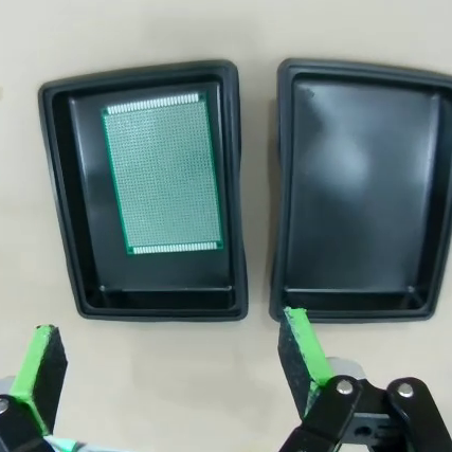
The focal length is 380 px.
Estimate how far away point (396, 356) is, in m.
0.31
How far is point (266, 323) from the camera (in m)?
0.32
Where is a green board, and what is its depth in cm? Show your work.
Pixel: (160, 146)
Edge pixels: (153, 98), (171, 252)
Span in the image = sqrt((171 - 153)**2 + (252 - 98)**2) = 155 px
Real span ~ 12.0 cm
Distance from the camera = focal length * real span / span in the image = 380 * 12.0 / 155 = 29.4 cm
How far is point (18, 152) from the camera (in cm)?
29.7
